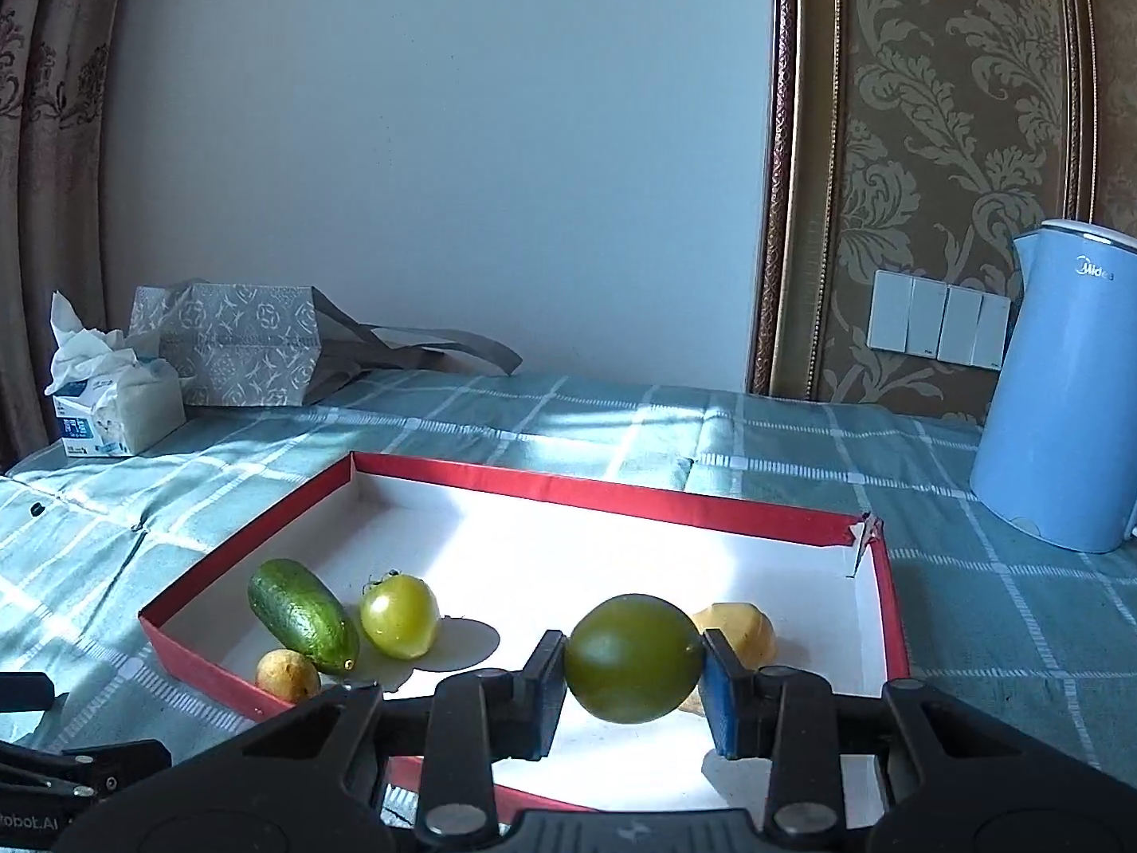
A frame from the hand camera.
Pick the blue kettle as your reference: is the round green tomato at (635, 655) to the left or to the right in the frame? left
The blue kettle is staying where it is; to get the round green tomato at (635, 655) there, must it go farther from the camera or closer to it? farther
To drag the blue kettle across to the round green tomato at (635, 655), does it go up or down in the image? down
Is the round green tomato at (635, 655) narrow enough to fit in the gripper, which opens to 7 centimeters? (Y/N) Y
